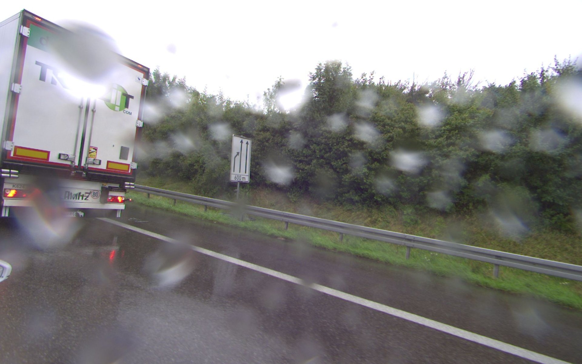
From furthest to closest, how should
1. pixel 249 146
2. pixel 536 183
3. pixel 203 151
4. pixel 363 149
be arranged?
pixel 203 151
pixel 249 146
pixel 363 149
pixel 536 183

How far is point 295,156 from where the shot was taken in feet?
48.2

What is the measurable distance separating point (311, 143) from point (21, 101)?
36.7 ft

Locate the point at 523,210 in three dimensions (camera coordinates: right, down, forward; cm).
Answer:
(809, 68, 1047)

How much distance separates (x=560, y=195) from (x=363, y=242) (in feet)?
22.0

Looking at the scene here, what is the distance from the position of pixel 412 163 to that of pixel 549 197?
174 inches

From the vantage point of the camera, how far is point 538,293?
20.9 ft

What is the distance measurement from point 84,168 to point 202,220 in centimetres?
540

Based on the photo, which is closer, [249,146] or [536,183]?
[536,183]

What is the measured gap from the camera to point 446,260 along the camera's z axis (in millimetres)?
8602

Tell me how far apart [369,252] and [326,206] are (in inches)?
229

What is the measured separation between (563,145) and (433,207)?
430 centimetres

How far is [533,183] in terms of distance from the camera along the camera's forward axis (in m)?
10.3

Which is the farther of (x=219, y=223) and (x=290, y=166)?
(x=290, y=166)

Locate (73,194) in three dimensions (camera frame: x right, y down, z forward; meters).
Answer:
(-4.79, 0.09, 6.55)

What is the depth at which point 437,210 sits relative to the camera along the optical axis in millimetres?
11729

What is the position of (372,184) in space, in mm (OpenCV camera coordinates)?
(3360, -227, 12502)

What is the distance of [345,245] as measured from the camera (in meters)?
8.86

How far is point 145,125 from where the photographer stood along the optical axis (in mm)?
7573

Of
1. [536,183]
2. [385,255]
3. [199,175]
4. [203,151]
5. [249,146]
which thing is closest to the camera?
[385,255]

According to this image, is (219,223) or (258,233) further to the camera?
(219,223)

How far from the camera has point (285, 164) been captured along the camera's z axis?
49.3 feet

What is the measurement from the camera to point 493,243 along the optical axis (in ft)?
32.9
